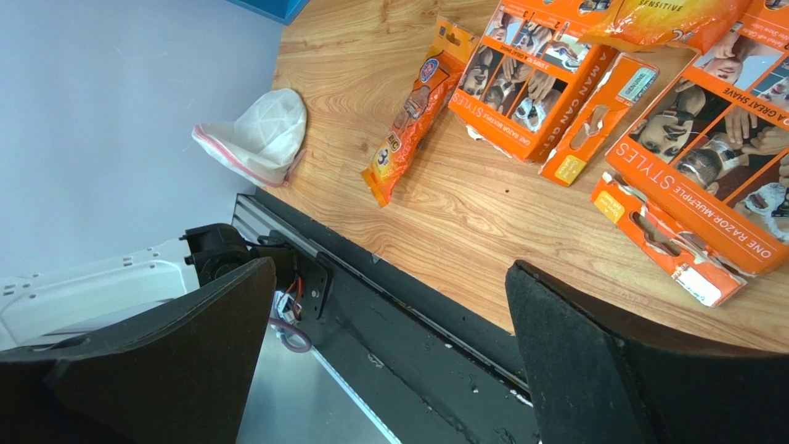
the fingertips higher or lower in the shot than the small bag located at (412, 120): lower
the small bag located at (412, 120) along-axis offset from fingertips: 9 in
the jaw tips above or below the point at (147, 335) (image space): above
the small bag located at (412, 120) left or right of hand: right
